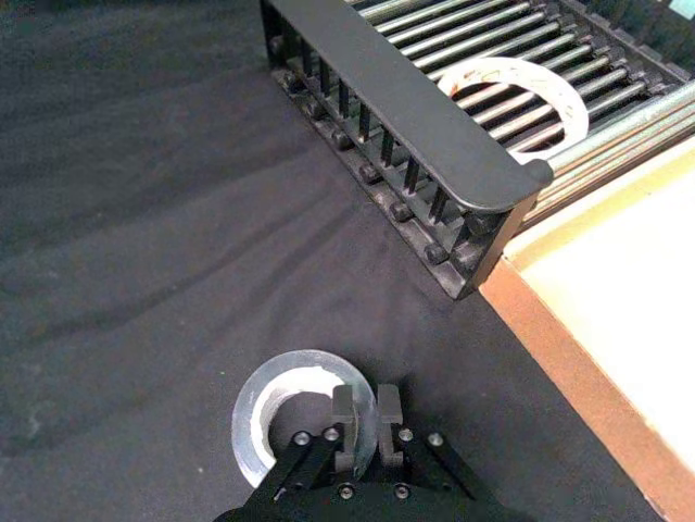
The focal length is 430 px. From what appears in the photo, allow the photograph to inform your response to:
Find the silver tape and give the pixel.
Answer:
(291, 418)

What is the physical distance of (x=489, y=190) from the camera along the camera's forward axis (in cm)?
14.7

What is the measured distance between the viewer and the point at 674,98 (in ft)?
0.61

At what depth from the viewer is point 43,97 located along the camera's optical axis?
30.1cm

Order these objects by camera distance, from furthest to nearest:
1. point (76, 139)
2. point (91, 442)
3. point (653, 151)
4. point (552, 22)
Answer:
point (552, 22), point (76, 139), point (653, 151), point (91, 442)

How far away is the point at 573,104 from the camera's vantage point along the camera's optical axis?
26.4cm

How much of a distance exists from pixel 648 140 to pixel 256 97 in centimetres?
23.8

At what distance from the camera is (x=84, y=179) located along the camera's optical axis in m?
0.26

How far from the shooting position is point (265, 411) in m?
0.18

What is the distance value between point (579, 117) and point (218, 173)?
22.4 cm

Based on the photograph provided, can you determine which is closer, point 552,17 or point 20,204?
point 20,204

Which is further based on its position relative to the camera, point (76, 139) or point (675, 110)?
point (76, 139)

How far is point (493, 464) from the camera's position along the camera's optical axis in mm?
184

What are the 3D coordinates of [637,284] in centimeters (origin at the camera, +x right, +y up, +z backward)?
(15.3, -0.9, -22.6)

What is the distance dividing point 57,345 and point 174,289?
0.06 metres

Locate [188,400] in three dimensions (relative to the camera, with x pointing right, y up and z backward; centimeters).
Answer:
(-7.5, -6.2, -19.8)

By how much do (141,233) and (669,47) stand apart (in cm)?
35.9

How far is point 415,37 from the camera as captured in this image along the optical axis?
1.042 feet
